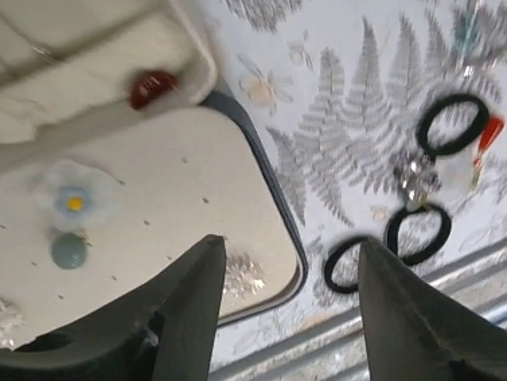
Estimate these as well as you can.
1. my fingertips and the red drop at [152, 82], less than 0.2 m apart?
Yes
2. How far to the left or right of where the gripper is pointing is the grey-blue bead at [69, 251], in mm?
90 mm left, more or less.
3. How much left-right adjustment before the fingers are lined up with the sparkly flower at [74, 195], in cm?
About 8.5 cm left, I think.
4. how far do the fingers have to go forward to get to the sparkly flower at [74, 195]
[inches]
1.9 in along the approach axis.
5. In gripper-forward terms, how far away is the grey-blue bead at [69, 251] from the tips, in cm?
3.5 cm ahead.
